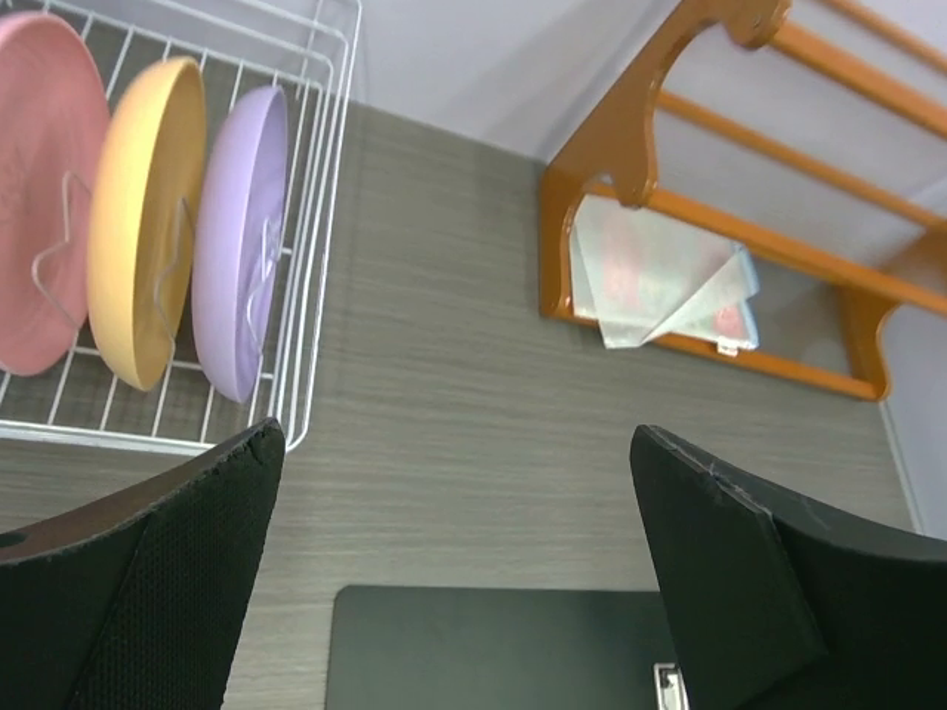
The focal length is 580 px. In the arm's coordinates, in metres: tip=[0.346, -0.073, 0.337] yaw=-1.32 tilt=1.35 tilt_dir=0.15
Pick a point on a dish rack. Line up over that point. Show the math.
Dish rack: at (77, 403)
Where the gripper would land: (289, 564)
Offset right in the picture ≈ -0.154 m
Offset up in the picture ≈ 0.097 m
Picture right, in the arm's axes = (cos(yaw), sin(yaw)) = (cos(-1.32), sin(-1.32)) = (0.248, -0.969)
Picture up, in the arm's axes = (-sin(yaw), cos(yaw)) = (0.969, 0.248)
Move = offset right × picture right + offset up × picture up = -0.154 × (0.248, -0.969) + 0.097 × (0.969, 0.248) = (0.056, 0.173) m
Target = tip + move = (0.346, -0.073) + (0.056, 0.173) = (0.402, 0.100) m
Distance to move = √(0.056² + 0.173²) = 0.182 m
Lined up before the move (within 0.02 m)? 0.182 ≥ 0.02, so no
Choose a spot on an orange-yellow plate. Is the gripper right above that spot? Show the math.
Orange-yellow plate: at (159, 95)
Where the gripper would land: (289, 564)
Offset right in the picture ≈ -0.115 m
Offset up in the picture ≈ 0.193 m
Picture right, in the arm's axes = (cos(yaw), sin(yaw)) = (cos(-1.32), sin(-1.32)) = (0.248, -0.969)
Picture up, in the arm's axes = (-sin(yaw), cos(yaw)) = (0.969, 0.248)
Move = offset right × picture right + offset up × picture up = -0.115 × (0.248, -0.969) + 0.193 × (0.969, 0.248) = (0.158, 0.159) m
Target = tip + move = (0.346, -0.073) + (0.158, 0.159) = (0.504, 0.086) m
Distance to move = √(0.158² + 0.159²) = 0.224 m
Lined up (within 0.02 m)? 0.224 ≥ 0.02, so no
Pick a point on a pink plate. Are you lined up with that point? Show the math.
Pink plate: at (54, 110)
Where the gripper would land: (289, 564)
Offset right in the picture ≈ -0.181 m
Offset up in the picture ≈ 0.230 m
Picture right, in the arm's axes = (cos(yaw), sin(yaw)) = (cos(-1.32), sin(-1.32)) = (0.248, -0.969)
Picture up, in the arm's axes = (-sin(yaw), cos(yaw)) = (0.969, 0.248)
Move = offset right × picture right + offset up × picture up = -0.181 × (0.248, -0.969) + 0.230 × (0.969, 0.248) = (0.178, 0.232) m
Target = tip + move = (0.346, -0.073) + (0.178, 0.232) = (0.524, 0.159) m
Distance to move = √(0.178² + 0.232²) = 0.292 m
Lined up (within 0.02 m)? 0.292 ≥ 0.02, so no
